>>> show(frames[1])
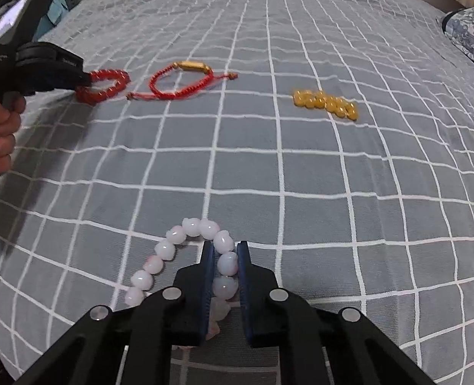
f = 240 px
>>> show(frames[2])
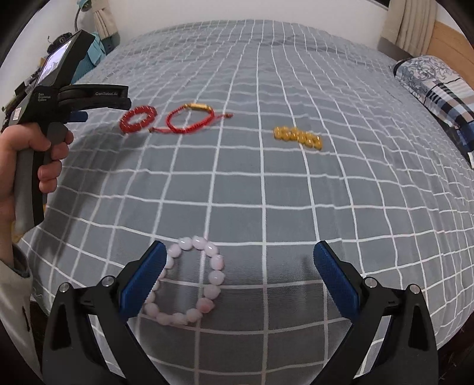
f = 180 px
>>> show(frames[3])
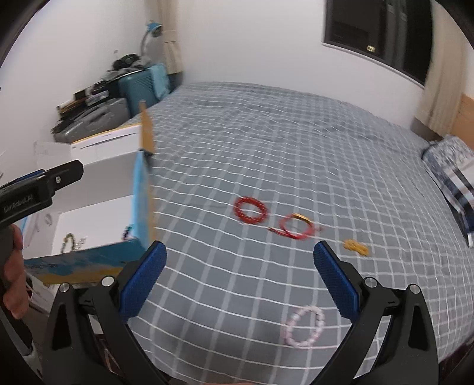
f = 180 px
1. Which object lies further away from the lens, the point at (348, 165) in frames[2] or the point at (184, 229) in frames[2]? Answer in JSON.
{"answer": "point at (348, 165) in frames[2]"}
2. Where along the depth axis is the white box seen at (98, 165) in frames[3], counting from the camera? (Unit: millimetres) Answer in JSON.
{"answer_mm": 320}
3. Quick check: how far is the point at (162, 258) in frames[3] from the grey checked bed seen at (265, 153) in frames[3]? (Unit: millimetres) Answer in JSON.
{"answer_mm": 523}
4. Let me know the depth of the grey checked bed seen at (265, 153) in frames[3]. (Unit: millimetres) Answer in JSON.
{"answer_mm": 581}
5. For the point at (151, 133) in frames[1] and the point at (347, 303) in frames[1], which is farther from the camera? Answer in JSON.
{"answer": "point at (151, 133) in frames[1]"}
